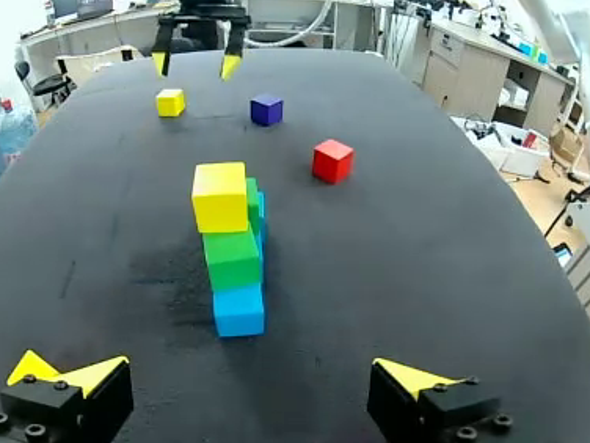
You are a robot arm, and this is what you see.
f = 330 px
**Consider two claims. First: the yellow cube at pixel <222, 181> is farther from the lens than the purple cube at pixel <267, 109>. Second: the purple cube at pixel <267, 109> is farther from the lens than the yellow cube at pixel <222, 181>. Which one is wrong, the second claim or the first claim?**
the first claim

**Assuming they are the same real size, which would fill more of this camera's frame, the blue cube at pixel <239, 307> or the red cube at pixel <333, 157>?**
the blue cube

**With a dark bar growing down from the image's top, would the blue cube at pixel <239, 307> stay uncovered longer than the purple cube at pixel <267, 109>?**
yes

**From the camera's view, which side of the red cube at pixel <333, 157> faces away from the blue cube at pixel <239, 307>, left or right, so a sideways reach there won't hit the blue cube at pixel <239, 307>?**
right

**To stop the green cube at pixel <231, 252> from being pushed sideways into the red cube at pixel <333, 157>, which side of the green cube at pixel <231, 252> should a stopper go on, right or left, as the camera sees it?**
right

